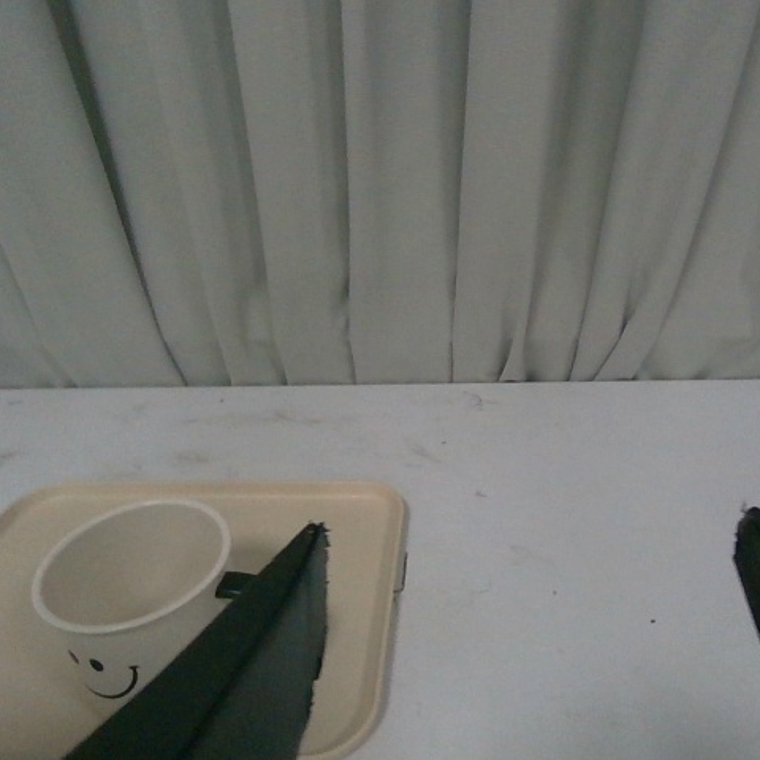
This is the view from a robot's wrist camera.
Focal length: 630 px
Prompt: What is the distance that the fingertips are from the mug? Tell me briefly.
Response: 35.5 cm from the fingertips.

